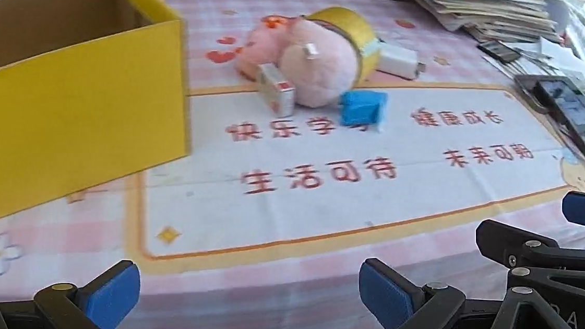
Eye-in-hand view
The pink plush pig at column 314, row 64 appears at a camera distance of 33 cm.
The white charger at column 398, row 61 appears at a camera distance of 44 cm.
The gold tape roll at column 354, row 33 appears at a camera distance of 35 cm.
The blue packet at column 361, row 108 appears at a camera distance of 35 cm.
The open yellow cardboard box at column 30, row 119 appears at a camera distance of 22 cm.
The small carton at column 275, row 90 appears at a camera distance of 36 cm.
